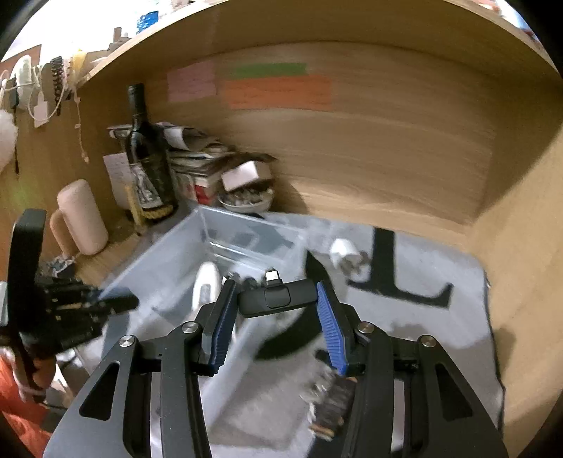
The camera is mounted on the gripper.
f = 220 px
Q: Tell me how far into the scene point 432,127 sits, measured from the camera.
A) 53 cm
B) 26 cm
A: B) 26 cm
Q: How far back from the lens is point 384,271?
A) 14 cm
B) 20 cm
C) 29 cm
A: C) 29 cm
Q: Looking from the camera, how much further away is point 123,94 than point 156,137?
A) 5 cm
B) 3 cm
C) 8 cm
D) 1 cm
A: A) 5 cm
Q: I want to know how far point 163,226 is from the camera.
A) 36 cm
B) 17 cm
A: A) 36 cm
